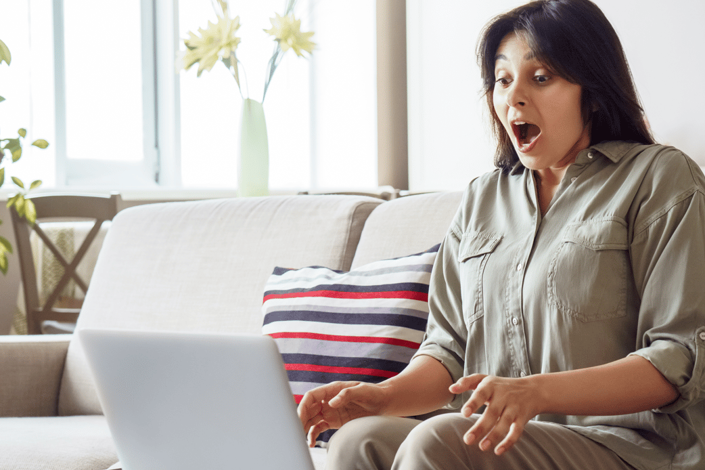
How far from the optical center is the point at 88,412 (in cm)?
232

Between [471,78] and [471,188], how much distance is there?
3.95 meters

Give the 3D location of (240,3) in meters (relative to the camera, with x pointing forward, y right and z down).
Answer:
(5.52, -0.57, -1.19)

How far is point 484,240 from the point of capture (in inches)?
59.7

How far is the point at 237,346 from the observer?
3.15 ft

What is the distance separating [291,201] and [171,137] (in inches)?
120

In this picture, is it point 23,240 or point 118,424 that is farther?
point 23,240

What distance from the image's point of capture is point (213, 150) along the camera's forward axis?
5.39 m

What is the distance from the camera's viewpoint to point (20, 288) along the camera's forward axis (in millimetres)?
4333

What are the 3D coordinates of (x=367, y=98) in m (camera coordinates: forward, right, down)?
(5.69, 0.08, -0.72)

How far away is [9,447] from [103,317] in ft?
1.83

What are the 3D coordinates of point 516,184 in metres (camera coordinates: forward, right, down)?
(1.54, 0.23, -0.07)

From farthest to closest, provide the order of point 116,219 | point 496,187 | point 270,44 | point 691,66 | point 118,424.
1. point 270,44
2. point 691,66
3. point 116,219
4. point 496,187
5. point 118,424

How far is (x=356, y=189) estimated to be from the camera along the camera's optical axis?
16.8 feet

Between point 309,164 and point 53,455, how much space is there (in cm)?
410

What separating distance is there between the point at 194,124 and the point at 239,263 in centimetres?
317

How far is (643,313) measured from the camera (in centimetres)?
131

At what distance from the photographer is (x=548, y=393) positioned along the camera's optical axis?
1.15m

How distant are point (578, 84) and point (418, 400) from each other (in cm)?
46

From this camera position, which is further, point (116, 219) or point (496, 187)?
point (116, 219)

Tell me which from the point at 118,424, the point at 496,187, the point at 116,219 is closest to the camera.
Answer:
the point at 118,424

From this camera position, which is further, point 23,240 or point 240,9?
point 240,9

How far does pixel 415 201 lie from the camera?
2090 millimetres
